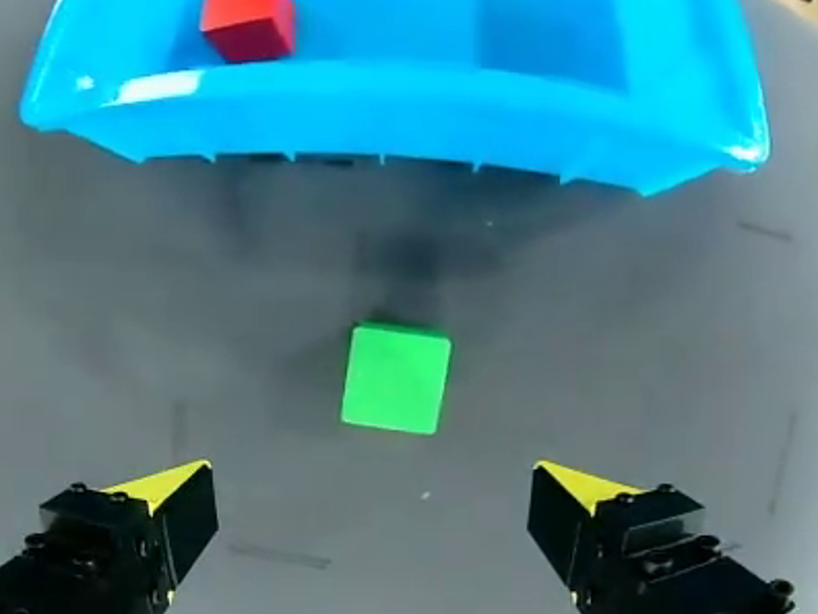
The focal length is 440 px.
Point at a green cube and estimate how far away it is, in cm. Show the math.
Location: (395, 362)
Opposite edges: (388, 429), (403, 327)
Span in the image = √((403 - 388)² + (429 - 327)²) = 103 px
Physical span ≈ 3.1 cm
Depth = focal length × physical span / span in the image = 440 × 3.1 / 103 = 13.2 cm
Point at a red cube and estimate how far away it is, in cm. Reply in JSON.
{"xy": [248, 17], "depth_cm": 12.4}
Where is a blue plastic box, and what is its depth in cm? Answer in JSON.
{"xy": [515, 1], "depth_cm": 14.8}
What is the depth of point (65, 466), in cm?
16.5
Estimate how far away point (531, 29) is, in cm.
14.9
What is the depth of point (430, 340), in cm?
12.9
